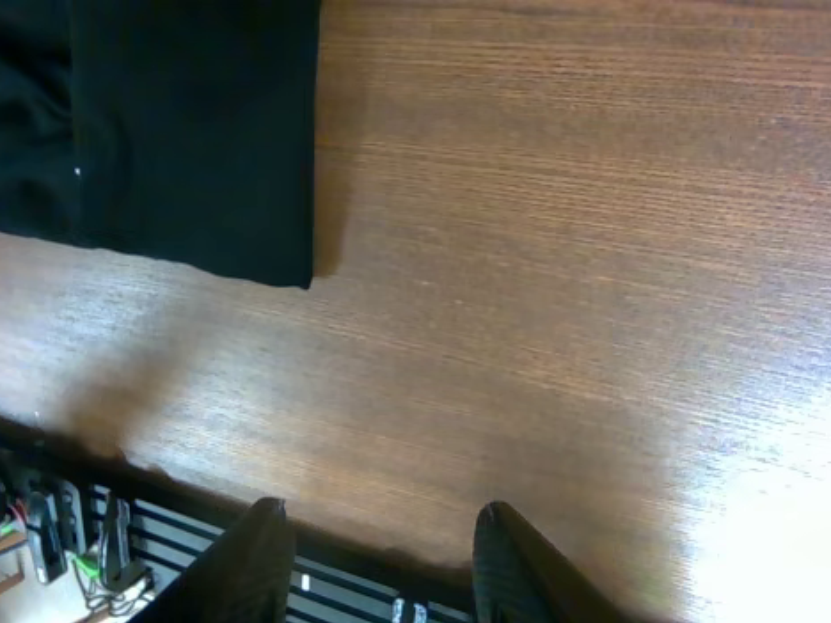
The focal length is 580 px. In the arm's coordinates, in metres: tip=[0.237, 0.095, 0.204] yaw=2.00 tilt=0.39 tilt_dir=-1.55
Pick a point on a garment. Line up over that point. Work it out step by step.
Garment: pixel (114, 139)
Spot straight below the gripper: (536, 278)
Gap right in the picture ≈ -0.226 m
Gap up in the picture ≈ 0.069 m
Picture right, in the arm's axes = (cos(yaw), sin(yaw)) = (cos(2.00), sin(2.00)) = (-0.416, 0.909)
Picture up, in the arm's axes = (-sin(yaw), cos(yaw)) = (-0.909, -0.416)
Move = gap right × picture right + gap up × picture up = -0.226 × (-0.416, 0.909) + 0.069 × (-0.909, -0.416) = (0.031, -0.234) m
New position = tip + move = (0.237, 0.095) + (0.031, -0.234) = (0.268, -0.139) m
Length of the move = √(0.031² + (-0.234)²) = 0.236 m
Already lined up (within 0.02 m)? 0.236 ≥ 0.02, so no
